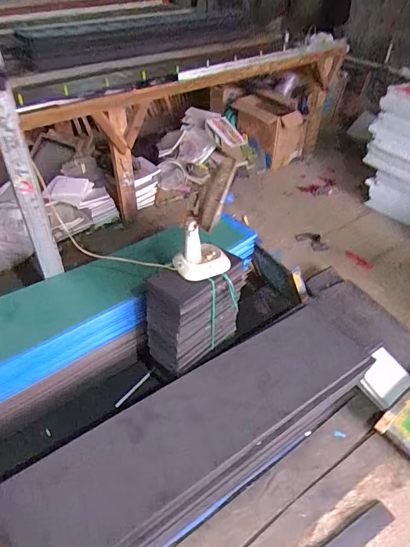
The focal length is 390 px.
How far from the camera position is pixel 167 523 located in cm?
102.3

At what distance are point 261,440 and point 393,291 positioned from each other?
1.047m

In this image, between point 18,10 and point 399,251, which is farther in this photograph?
point 399,251

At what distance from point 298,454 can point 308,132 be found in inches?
80.10

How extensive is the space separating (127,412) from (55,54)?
166.4 cm

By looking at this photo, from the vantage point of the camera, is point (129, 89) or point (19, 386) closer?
point (19, 386)

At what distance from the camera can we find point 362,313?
5.655 feet

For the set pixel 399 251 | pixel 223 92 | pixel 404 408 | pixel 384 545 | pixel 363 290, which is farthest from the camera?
pixel 223 92

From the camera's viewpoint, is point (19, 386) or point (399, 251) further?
point (399, 251)

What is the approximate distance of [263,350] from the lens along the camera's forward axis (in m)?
1.290

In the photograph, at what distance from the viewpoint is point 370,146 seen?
2125mm

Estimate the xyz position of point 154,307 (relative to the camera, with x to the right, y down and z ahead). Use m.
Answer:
(-0.155, 0.105, 1.192)

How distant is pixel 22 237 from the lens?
184.6 centimetres

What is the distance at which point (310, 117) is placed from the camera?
2.404 metres

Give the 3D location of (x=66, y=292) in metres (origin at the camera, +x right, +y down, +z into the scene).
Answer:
(-0.459, 0.064, 1.282)

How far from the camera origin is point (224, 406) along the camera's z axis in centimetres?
114.0

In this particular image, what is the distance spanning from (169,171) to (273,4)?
1.204 meters

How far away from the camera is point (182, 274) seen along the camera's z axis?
1.142 m

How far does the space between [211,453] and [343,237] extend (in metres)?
1.559

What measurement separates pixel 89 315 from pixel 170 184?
1303 mm

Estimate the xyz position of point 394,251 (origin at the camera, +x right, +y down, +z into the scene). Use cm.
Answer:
(107.6, -12.4, 219.9)

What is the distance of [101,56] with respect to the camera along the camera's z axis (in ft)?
6.045

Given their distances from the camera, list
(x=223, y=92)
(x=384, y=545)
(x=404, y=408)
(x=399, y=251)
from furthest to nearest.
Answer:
(x=223, y=92)
(x=399, y=251)
(x=404, y=408)
(x=384, y=545)
